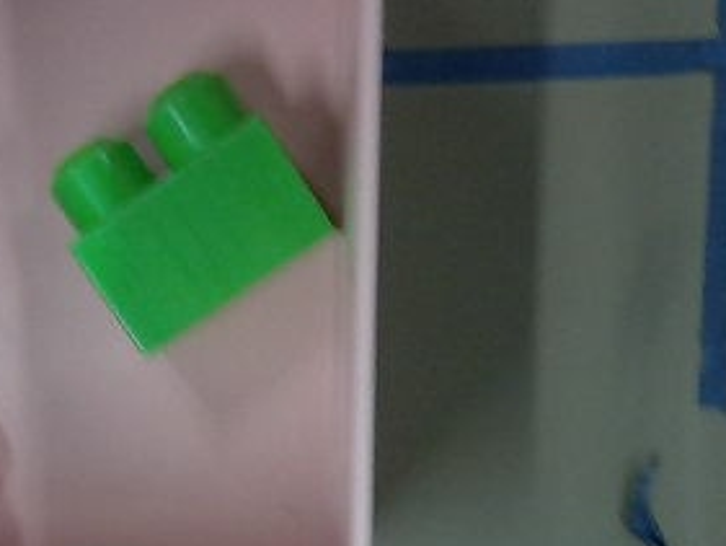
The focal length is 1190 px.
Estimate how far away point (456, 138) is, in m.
0.349
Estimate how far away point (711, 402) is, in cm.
36.2
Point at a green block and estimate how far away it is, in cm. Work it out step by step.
Location: (171, 247)
Edge pixels: (85, 272), (277, 141)
Apparent size = √((277 - 85)² + (272 - 141)²) = 232 px
True size ≈ 6.3 cm
Distance from the camera = focal length · true size / apparent size = 1190 · 6.3 / 232 = 32.3 cm
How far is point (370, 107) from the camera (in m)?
0.254
